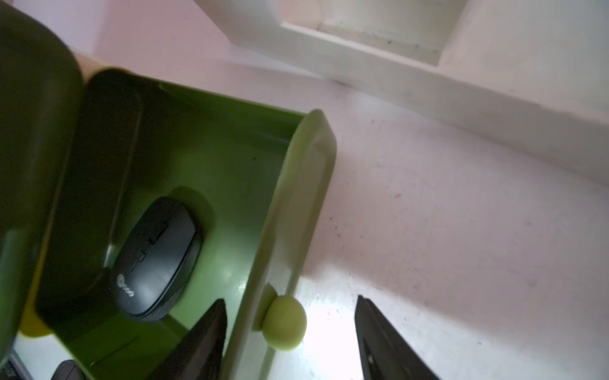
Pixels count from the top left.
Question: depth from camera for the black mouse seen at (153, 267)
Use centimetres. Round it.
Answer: about 17 cm

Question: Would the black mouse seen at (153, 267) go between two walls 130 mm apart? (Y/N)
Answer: Y

